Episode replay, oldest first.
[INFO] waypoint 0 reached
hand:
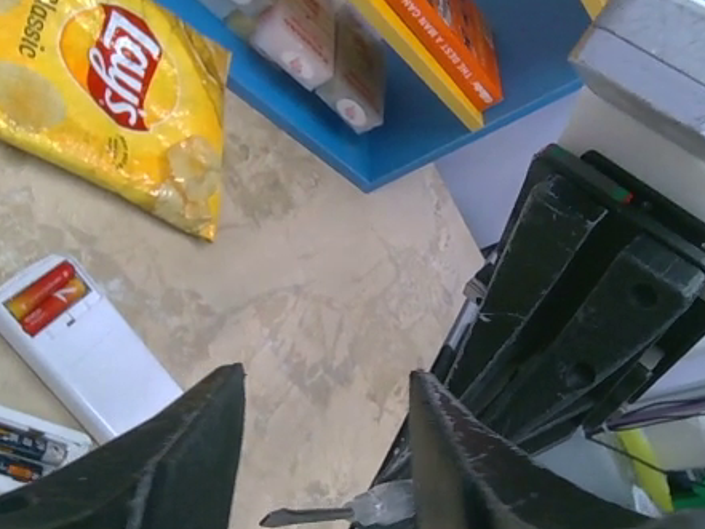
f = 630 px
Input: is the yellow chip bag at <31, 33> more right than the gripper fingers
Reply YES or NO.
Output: NO
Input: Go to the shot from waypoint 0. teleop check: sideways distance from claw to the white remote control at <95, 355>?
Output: 12.9 centimetres to the left
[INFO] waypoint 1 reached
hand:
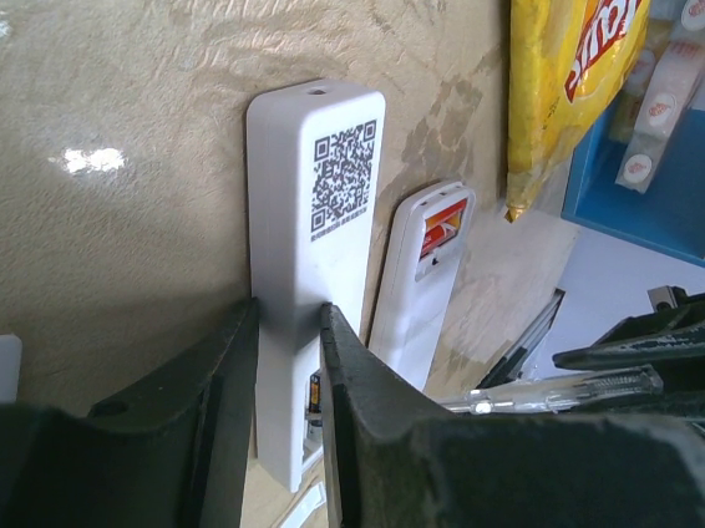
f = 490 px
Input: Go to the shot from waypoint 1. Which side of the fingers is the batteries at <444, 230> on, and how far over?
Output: 6.8 centimetres to the right
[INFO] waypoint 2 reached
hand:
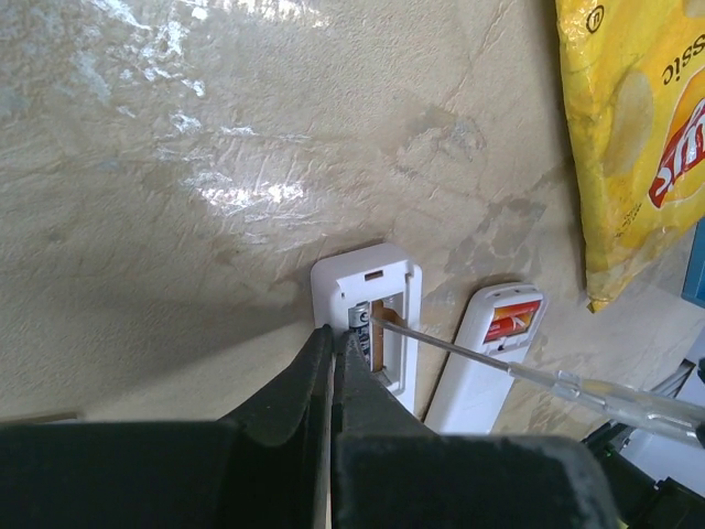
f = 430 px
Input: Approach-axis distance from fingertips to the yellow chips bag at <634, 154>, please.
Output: about 10.1 centimetres
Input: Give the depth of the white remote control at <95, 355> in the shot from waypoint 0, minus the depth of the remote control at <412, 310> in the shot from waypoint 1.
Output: 10.4 centimetres
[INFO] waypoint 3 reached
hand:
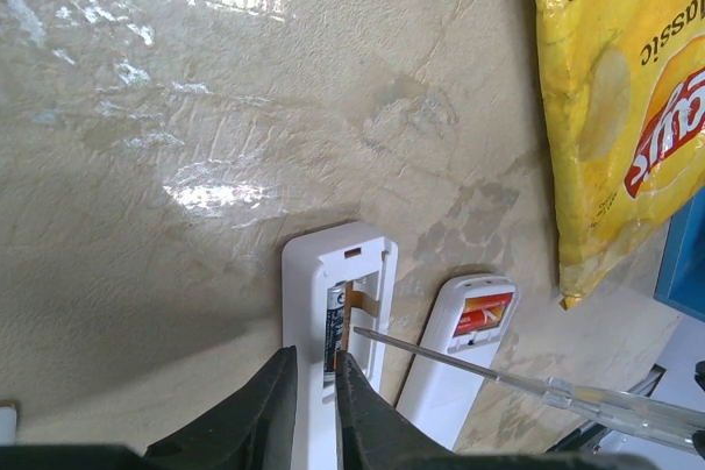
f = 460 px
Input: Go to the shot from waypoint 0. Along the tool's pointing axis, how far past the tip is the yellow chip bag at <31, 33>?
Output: about 26.8 centimetres
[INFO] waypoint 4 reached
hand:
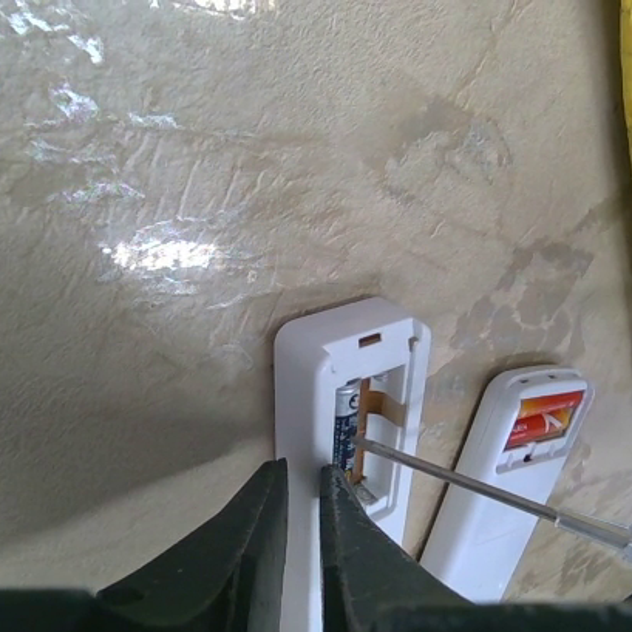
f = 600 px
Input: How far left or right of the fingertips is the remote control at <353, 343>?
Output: 1.2 centimetres to the right
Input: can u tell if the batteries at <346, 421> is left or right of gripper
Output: right
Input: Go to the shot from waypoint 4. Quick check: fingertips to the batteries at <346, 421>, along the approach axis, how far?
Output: about 1.0 centimetres
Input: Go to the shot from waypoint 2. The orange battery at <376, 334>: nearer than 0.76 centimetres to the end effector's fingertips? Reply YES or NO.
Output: NO
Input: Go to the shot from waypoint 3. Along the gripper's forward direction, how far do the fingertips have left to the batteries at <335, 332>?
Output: about 0.9 centimetres
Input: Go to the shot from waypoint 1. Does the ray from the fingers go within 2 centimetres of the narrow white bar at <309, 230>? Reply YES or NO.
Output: NO
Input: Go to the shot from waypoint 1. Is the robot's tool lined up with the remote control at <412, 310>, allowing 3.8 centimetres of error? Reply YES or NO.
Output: NO
